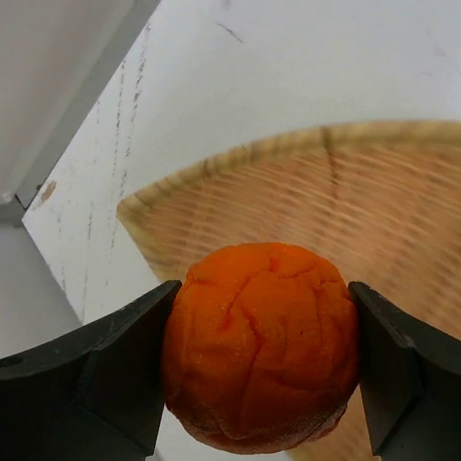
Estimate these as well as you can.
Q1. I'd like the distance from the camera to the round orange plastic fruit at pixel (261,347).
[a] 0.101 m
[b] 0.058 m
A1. [a]

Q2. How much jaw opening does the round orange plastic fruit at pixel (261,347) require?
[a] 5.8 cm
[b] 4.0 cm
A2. [a]

